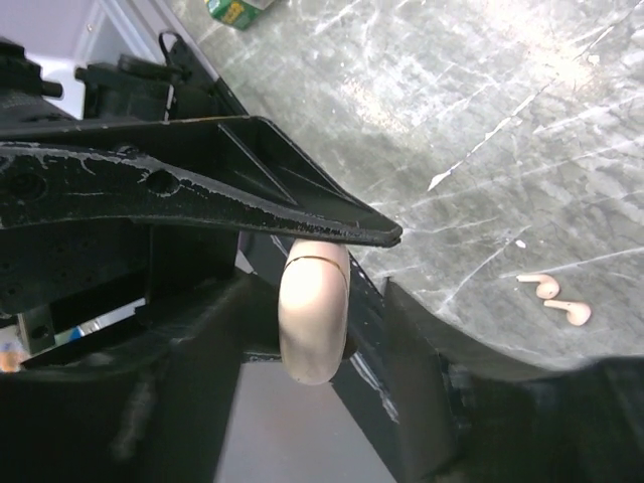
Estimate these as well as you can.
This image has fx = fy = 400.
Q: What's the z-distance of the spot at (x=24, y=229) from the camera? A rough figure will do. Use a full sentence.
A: The spot at (x=24, y=229) sits 5 in from the camera.
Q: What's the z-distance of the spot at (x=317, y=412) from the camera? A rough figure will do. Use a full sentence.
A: The spot at (x=317, y=412) sits 18 in from the camera.
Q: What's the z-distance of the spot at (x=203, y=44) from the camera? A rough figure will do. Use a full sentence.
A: The spot at (x=203, y=44) sits 19 in from the camera.
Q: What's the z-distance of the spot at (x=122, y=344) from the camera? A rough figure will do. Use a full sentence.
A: The spot at (x=122, y=344) sits 3 in from the camera.
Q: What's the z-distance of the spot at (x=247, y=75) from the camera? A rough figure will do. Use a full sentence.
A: The spot at (x=247, y=75) sits 18 in from the camera.
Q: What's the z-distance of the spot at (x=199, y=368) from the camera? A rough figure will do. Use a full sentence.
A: The spot at (x=199, y=368) sits 4 in from the camera.
